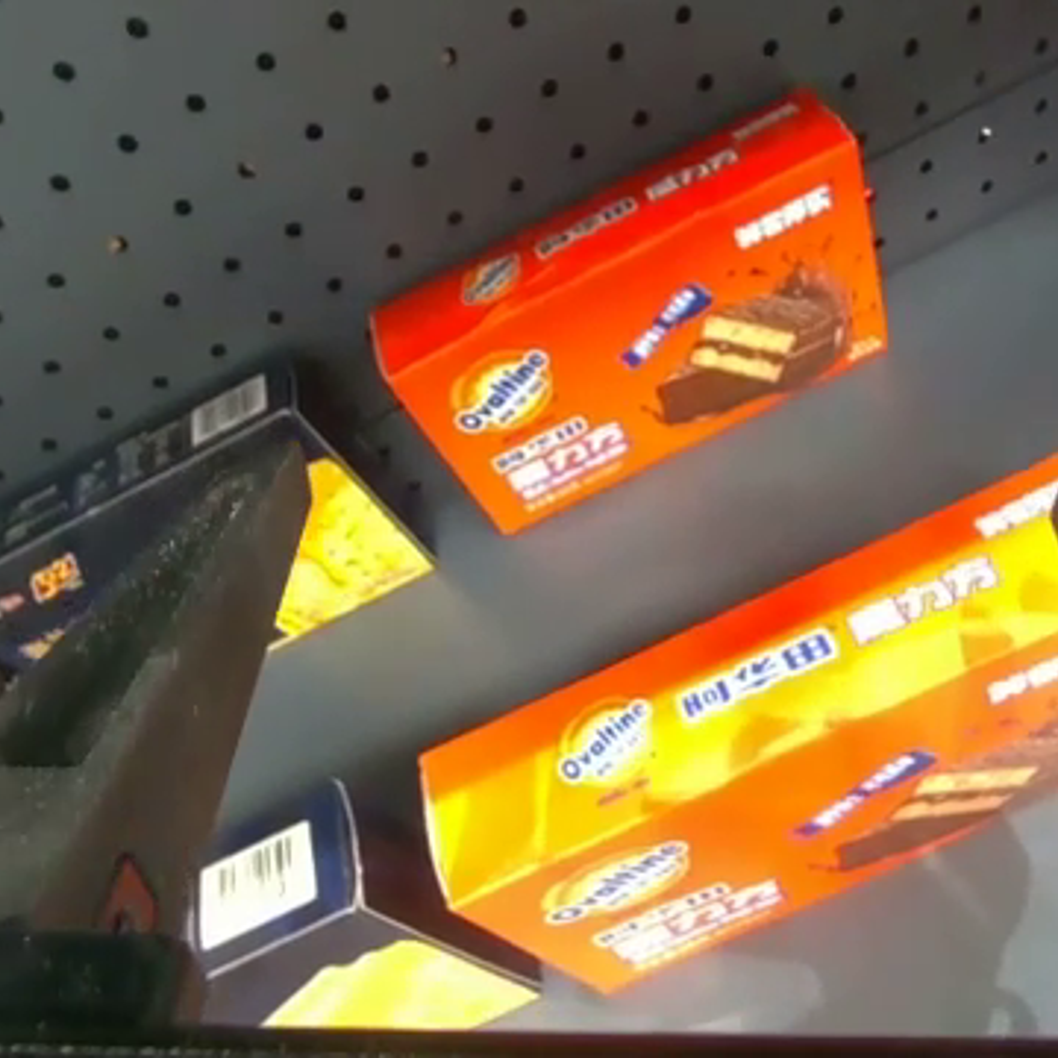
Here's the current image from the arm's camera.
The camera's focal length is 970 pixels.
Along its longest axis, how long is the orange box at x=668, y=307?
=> 17.2 centimetres
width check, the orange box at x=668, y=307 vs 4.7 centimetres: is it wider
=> Yep
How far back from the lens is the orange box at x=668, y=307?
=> 34.0 centimetres
